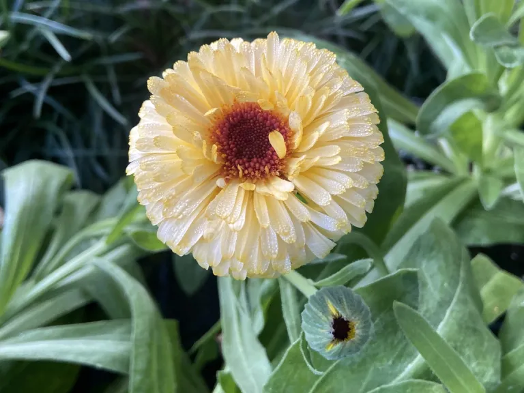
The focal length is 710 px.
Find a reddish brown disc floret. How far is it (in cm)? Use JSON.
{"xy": [249, 141], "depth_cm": 19.0}
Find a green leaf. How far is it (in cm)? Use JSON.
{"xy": [452, 304], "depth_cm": 20.1}
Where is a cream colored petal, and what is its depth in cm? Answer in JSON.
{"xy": [281, 220], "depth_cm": 17.1}
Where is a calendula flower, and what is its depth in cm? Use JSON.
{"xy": [256, 155], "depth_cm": 18.7}
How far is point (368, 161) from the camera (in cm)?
17.3
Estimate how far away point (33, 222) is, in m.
0.269
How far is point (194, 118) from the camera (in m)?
0.181
